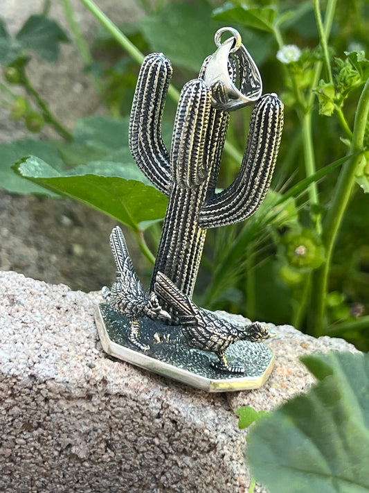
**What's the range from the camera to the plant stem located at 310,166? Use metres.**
0.169 m.

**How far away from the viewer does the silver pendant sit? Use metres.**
0.131 m.

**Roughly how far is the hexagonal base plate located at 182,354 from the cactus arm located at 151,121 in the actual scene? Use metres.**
0.035 m.

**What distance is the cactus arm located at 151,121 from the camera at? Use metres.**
0.132 m.

